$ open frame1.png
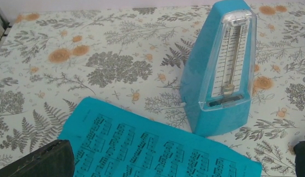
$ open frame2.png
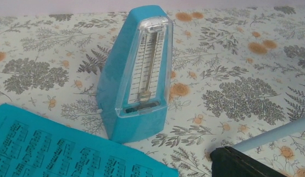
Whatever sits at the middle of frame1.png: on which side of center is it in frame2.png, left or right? Left.
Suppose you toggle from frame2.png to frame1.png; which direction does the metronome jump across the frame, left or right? Right.
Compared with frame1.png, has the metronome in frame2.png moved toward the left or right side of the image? Left.
